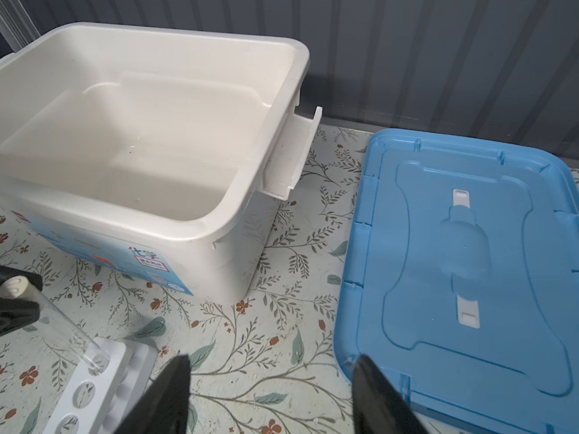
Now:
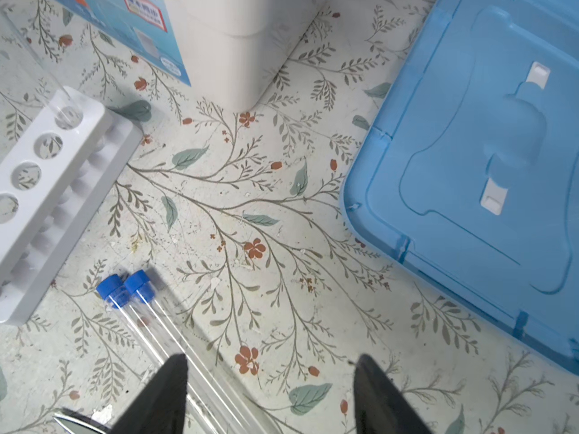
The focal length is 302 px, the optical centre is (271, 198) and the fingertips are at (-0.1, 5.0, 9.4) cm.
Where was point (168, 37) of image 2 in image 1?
[170, 274]
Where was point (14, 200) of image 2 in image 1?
out of view
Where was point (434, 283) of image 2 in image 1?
[447, 419]
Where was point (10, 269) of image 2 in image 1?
out of view
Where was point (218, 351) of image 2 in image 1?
out of view
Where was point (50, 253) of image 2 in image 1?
out of view
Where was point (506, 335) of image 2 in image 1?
out of view
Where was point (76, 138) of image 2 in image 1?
[105, 380]
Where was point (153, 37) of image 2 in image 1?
[160, 275]
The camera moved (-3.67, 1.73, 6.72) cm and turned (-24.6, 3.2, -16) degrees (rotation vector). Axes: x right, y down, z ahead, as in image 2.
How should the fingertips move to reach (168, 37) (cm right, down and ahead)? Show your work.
Same point in image 1: (170, 274)
Lens distortion: small, but non-square pixels can throw off triangulation
Depth by eye ≈ 19.7 cm
Right of the camera ≈ -6.7 cm
Down from the camera ≈ -9.9 cm
From the fingertips = (right, down, depth) - fingertips = (-6.7, -9.9, 19.7) - (-0.1, 5.0, 9.4) = (-6.6, -14.9, 10.3) cm
Is that point where the fingertips would close? no
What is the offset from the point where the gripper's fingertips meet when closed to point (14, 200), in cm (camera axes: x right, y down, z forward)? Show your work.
Same point in image 1: out of view, so can't triangulate
Depth by eye ≈ 18.7 cm
Right of the camera = (x - centre x) × depth / focal length = (14 - 271) × 18.7 / 302 = -15.9 cm
Down from the camera = (y - centre y) × depth / focal length = (200 - 198) × 18.7 / 302 = 0.1 cm
From the fingertips = (right, down, depth) - fingertips = (-15.9, 0.1, 18.7) - (-0.1, 5.0, 9.4) = (-15.8, -4.9, 9.3) cm
Is that point where the fingertips would close? no
